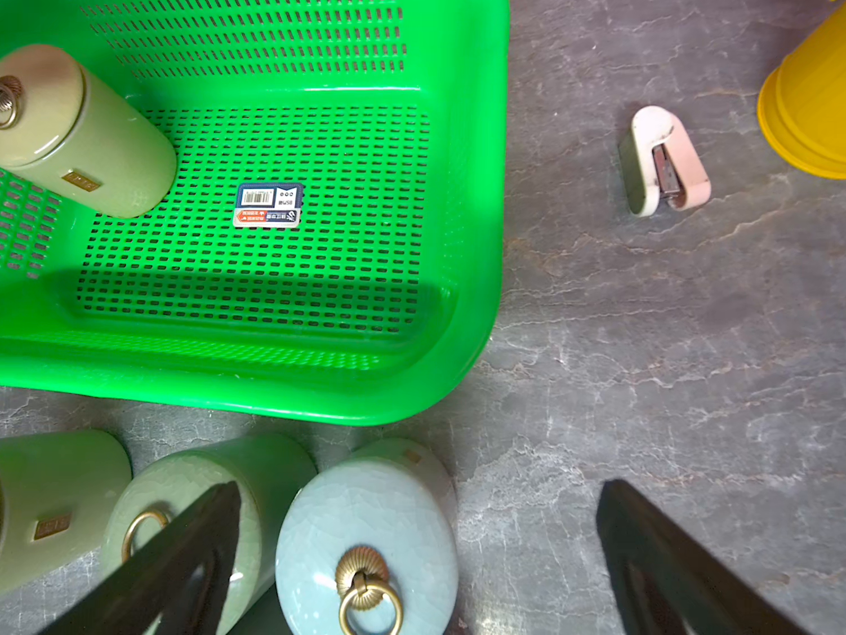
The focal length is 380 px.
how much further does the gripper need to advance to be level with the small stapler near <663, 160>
About 200 millimetres, forward only.

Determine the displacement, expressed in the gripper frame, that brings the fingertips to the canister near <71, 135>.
216 millimetres left, 64 millimetres up and 189 millimetres forward in the gripper frame.

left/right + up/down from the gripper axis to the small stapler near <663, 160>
The alignment correction needed for the small stapler near <663, 160> in the gripper's frame is 164 millimetres right and 48 millimetres up.

